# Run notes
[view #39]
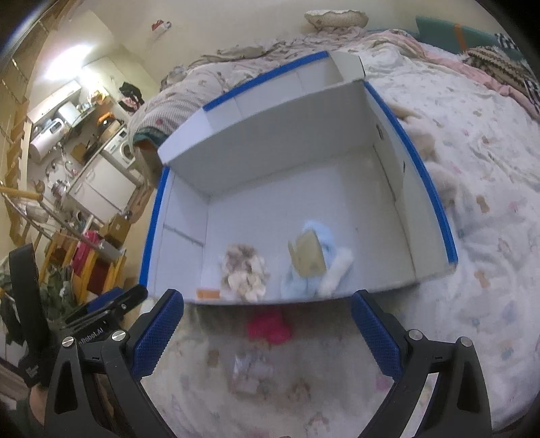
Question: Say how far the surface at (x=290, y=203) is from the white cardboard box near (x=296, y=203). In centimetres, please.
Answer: Roughly 0.9 cm in a straight line.

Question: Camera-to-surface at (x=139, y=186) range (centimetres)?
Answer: The surface at (x=139, y=186) sits about 250.7 cm away.

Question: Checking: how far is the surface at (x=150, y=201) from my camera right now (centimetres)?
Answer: It's about 198.8 cm away.

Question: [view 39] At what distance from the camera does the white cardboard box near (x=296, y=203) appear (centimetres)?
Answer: Depth: 31.1 cm.

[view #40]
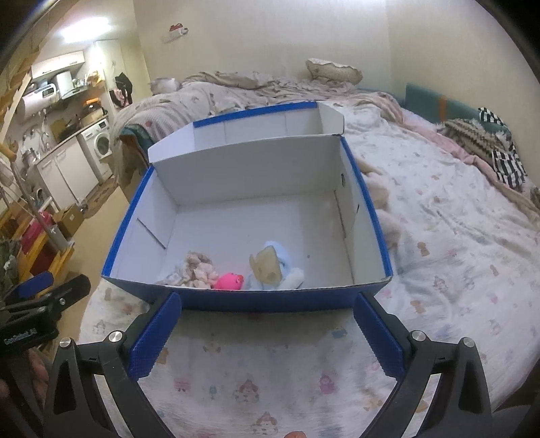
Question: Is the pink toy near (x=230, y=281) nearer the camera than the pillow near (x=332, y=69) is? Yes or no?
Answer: Yes

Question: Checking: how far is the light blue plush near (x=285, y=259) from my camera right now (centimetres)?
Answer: 26.4 cm, roughly.

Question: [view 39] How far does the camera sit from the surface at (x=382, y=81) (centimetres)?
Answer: The camera is 47.2 cm from the surface at (x=382, y=81).

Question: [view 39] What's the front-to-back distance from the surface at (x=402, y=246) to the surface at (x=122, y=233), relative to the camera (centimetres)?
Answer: By about 161.7 cm.

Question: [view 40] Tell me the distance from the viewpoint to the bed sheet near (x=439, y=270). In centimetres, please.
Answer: Estimated at 25.1 cm.

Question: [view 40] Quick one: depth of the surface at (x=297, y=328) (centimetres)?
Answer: Maybe 25.0 cm.

